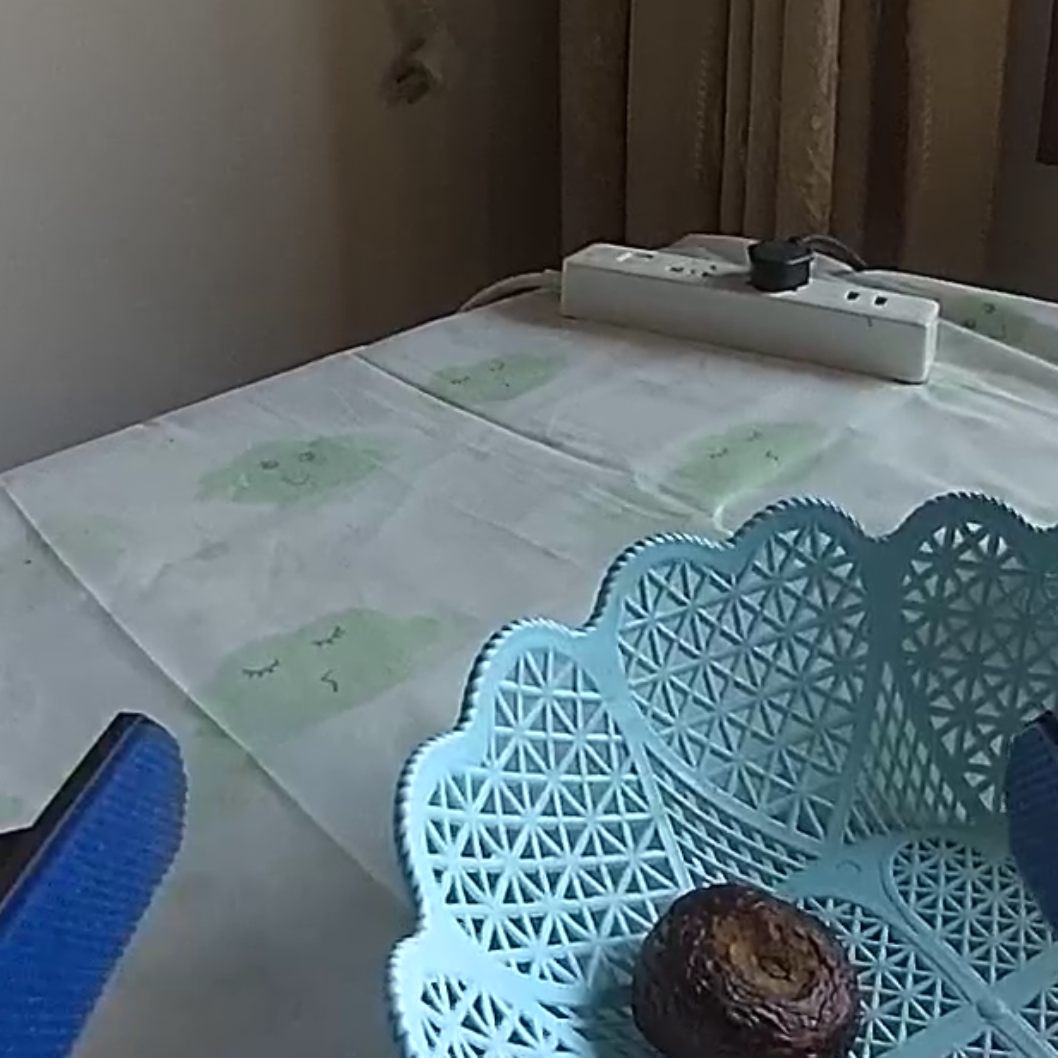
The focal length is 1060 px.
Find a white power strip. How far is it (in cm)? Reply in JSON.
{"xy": [849, 327], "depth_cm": 47.7}
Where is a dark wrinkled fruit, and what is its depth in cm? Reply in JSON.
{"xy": [744, 986], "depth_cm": 15.8}
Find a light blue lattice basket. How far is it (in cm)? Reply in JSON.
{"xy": [790, 706], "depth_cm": 23.2}
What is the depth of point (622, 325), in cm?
52.3
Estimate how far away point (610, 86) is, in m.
0.832
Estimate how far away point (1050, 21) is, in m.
0.748
